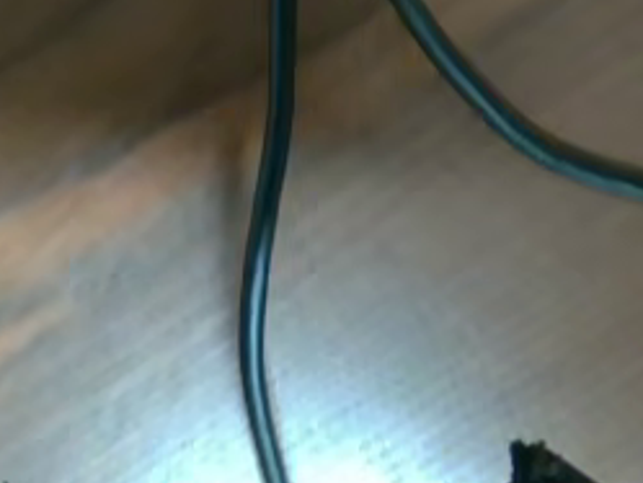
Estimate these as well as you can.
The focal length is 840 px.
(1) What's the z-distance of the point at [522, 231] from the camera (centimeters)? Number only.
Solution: 17.1
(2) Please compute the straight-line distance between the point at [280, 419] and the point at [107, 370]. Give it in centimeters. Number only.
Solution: 3.6
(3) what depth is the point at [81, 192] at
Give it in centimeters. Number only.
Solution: 15.8
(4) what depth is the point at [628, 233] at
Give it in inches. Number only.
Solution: 6.8
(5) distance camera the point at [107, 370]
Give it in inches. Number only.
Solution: 6.4
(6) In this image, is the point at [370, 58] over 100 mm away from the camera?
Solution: Yes
